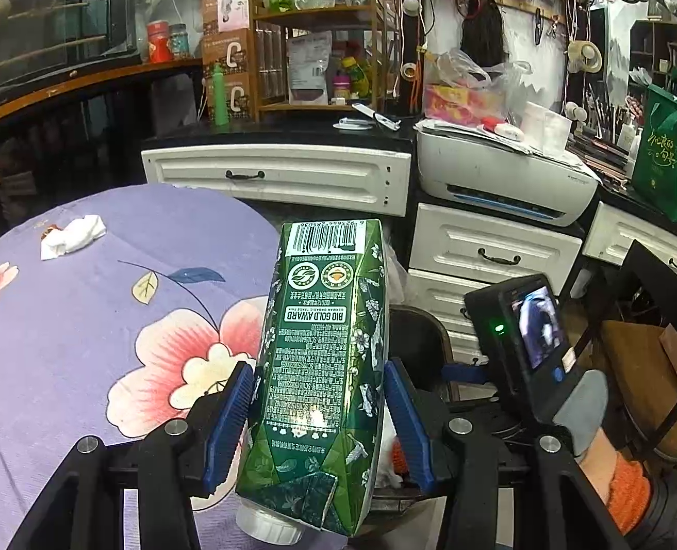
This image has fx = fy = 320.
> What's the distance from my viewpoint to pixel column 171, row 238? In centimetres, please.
33.0 centimetres
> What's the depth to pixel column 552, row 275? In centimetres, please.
66.0 centimetres
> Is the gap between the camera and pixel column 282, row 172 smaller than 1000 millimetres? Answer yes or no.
yes
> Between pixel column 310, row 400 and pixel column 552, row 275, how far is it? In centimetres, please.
78.3 centimetres
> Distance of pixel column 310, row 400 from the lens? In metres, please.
0.098 metres
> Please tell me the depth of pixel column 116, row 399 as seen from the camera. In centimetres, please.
16.0 centimetres
